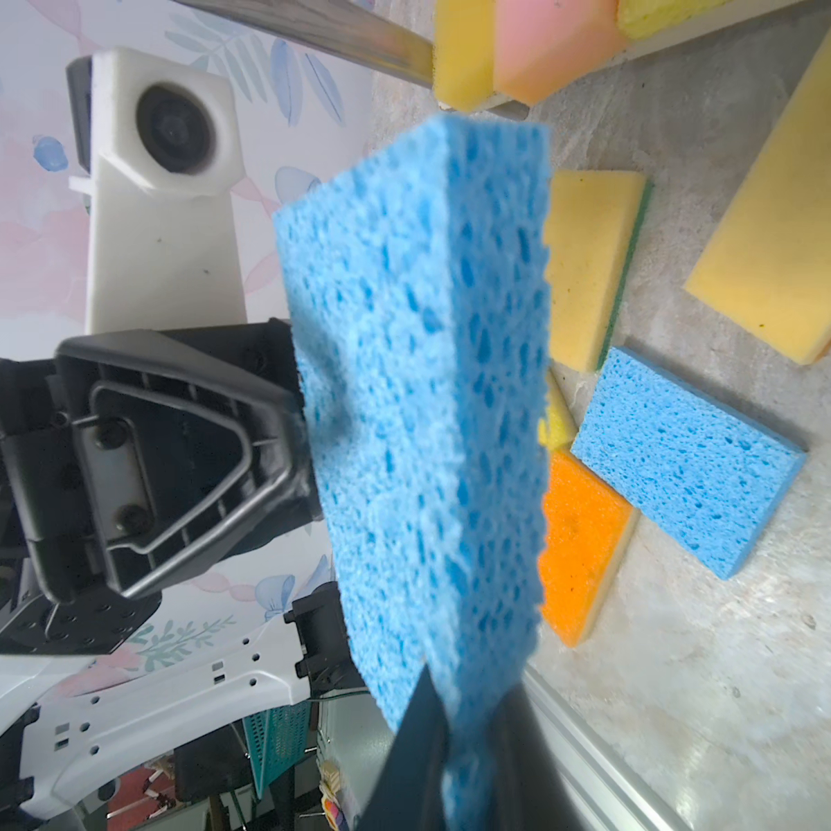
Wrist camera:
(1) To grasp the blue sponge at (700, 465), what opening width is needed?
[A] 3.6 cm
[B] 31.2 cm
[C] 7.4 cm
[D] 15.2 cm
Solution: [C]
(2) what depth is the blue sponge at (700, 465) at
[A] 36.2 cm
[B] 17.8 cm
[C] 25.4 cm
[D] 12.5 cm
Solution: [C]
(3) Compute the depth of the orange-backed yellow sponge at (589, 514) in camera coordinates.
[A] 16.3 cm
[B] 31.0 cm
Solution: [B]
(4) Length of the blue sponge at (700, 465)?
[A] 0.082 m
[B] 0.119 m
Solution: [B]
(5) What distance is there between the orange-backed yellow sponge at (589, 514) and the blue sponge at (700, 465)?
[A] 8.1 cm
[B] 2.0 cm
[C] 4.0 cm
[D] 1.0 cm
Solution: [A]
